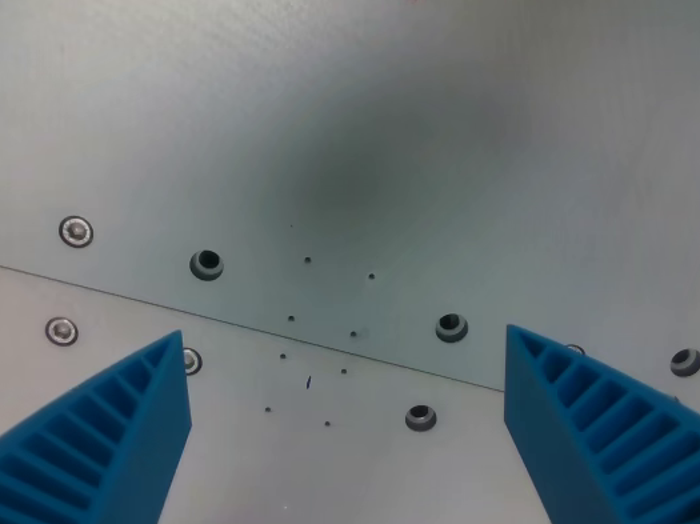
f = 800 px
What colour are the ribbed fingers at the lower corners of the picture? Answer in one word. Blue
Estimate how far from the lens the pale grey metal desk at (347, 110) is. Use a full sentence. The pale grey metal desk at (347, 110) is at a depth of 394 mm.
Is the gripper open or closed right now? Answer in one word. Open
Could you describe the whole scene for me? The camera looks down on a pale grey, metallic-looking surface with a thin seam running across it at a slant. Several round holes, small dots and shiny screw-like fittings are scattered around the seam. Two ribbed gripper fingers reach in from the lower left and lower right, with nothing between them.
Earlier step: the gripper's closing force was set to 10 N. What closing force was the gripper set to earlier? The gripper's closing force was set to 10 N.
